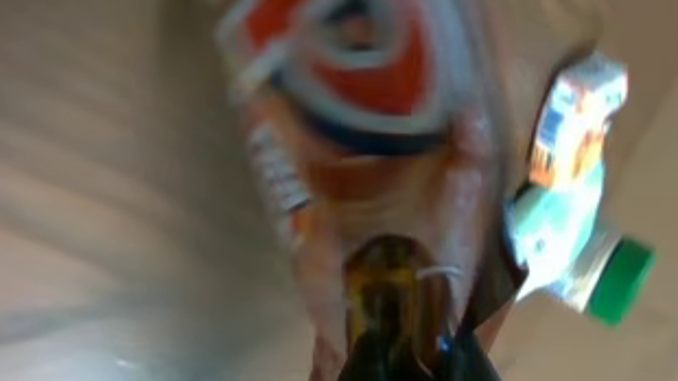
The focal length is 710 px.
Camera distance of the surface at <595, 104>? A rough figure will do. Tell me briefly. I'd say 418 mm.
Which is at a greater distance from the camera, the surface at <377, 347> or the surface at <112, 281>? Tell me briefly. I'd go with the surface at <112, 281>.
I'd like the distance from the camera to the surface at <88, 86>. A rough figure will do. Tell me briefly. The depth is 152 mm.
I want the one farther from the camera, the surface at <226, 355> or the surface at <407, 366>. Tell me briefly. Looks like the surface at <226, 355>.
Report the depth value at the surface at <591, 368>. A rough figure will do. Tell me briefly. Its depth is about 785 mm.
